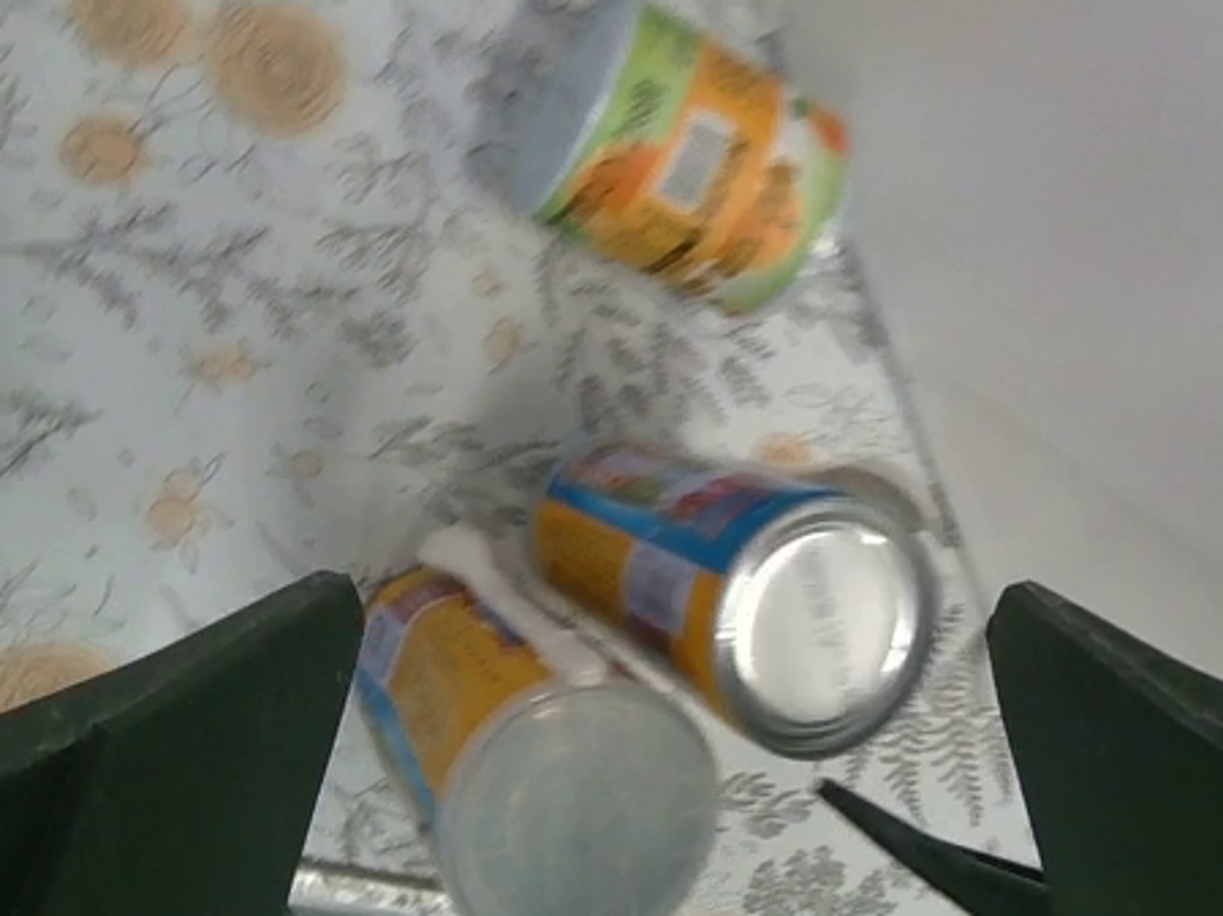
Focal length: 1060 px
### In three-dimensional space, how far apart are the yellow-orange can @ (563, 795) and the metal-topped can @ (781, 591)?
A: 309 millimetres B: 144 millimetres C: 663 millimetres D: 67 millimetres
D

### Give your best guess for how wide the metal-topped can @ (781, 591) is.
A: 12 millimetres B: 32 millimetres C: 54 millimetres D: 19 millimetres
C

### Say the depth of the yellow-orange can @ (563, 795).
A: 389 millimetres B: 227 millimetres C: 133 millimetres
B

